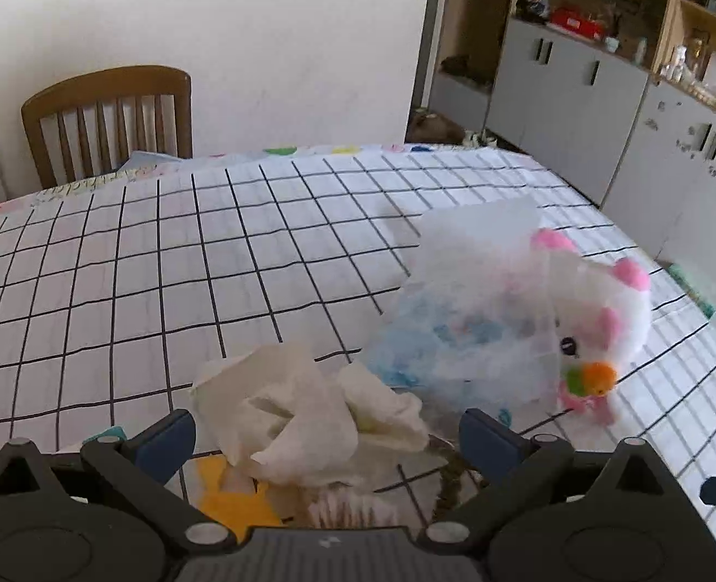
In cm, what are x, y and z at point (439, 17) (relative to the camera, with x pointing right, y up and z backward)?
(62.7, 200.1, -247.7)

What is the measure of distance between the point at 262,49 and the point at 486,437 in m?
1.139

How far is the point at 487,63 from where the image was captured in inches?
97.70

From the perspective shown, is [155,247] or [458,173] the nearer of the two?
[155,247]

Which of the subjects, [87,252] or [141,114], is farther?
[141,114]

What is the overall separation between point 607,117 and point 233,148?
1.824 m

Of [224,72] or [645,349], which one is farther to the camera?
[224,72]

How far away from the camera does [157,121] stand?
854 millimetres

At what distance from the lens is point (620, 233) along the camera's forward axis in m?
0.470

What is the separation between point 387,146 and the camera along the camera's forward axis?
1.737 feet

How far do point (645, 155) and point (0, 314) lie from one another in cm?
226.7

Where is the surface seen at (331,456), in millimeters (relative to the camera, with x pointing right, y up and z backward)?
(-11, -75, -175)

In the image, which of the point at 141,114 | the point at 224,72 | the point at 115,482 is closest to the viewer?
the point at 115,482

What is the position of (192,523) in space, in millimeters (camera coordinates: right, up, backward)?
(-28, -40, -58)

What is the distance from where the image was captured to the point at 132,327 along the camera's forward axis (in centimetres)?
25.6

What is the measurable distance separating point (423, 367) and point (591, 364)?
0.111 meters

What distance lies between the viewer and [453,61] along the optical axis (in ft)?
8.720

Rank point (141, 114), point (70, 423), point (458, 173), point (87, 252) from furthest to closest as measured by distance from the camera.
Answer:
point (141, 114)
point (458, 173)
point (87, 252)
point (70, 423)

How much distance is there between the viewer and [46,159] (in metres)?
0.794

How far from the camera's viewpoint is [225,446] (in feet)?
0.651

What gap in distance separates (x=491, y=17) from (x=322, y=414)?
309.9 centimetres

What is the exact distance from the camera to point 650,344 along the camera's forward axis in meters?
0.316
